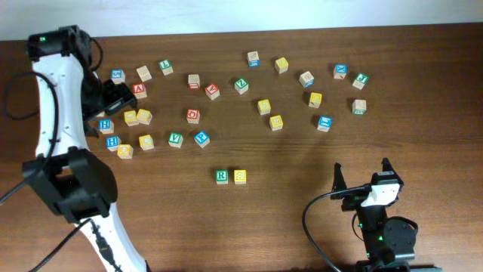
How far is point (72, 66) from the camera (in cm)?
56.4
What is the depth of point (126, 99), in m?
0.754
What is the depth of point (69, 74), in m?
0.554
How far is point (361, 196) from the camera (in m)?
0.700
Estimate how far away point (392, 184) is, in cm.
72.5
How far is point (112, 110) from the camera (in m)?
0.737
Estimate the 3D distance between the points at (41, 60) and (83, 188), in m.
0.221
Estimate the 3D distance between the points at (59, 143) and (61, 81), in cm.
10.7
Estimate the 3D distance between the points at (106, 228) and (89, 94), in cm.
27.3
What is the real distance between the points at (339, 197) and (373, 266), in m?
0.147
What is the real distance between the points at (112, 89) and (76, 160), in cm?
29.3
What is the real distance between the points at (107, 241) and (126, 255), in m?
0.054
